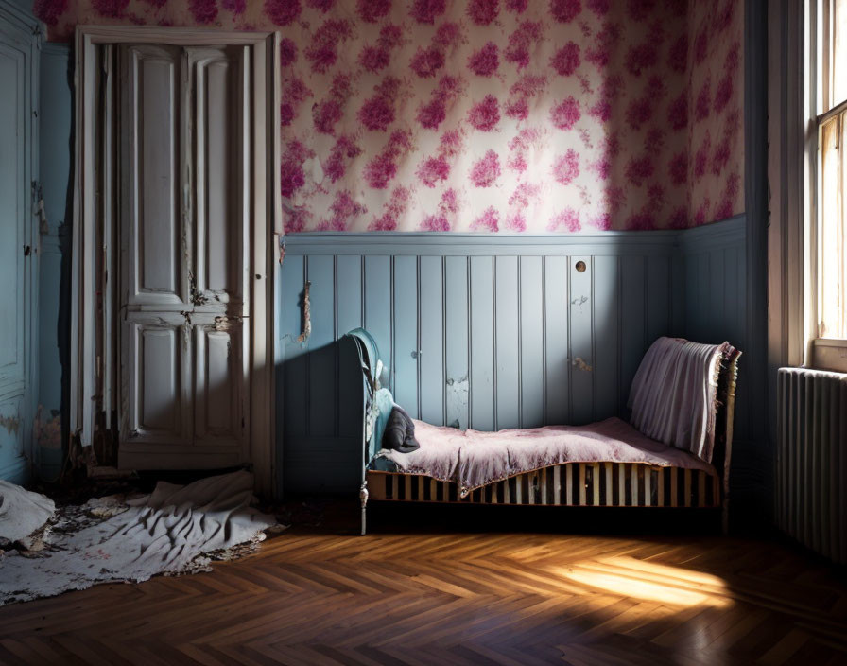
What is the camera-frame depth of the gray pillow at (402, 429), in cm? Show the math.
Edge pixels: (398, 405), (398, 452)
Real size across the line of sight ≈ 21.4 cm
Size in pixels = 452 - 405 = 47 px
Focal length ≈ 630 px
Depth = focal length × real size / size in pixels = 630 × 21.4 / 47 = 286.9 cm
